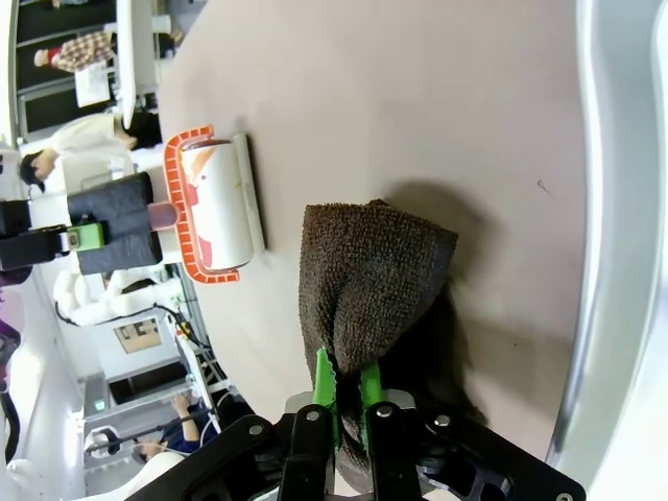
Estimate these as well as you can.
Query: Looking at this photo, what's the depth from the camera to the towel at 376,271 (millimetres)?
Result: 123 mm.
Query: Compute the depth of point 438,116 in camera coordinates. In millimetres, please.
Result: 144 mm.
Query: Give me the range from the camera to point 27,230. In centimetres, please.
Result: 30.0 cm.
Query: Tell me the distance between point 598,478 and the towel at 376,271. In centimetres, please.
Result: 12.5 cm.
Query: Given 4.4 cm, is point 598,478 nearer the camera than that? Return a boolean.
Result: False
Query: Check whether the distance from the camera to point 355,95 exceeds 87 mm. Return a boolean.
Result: True
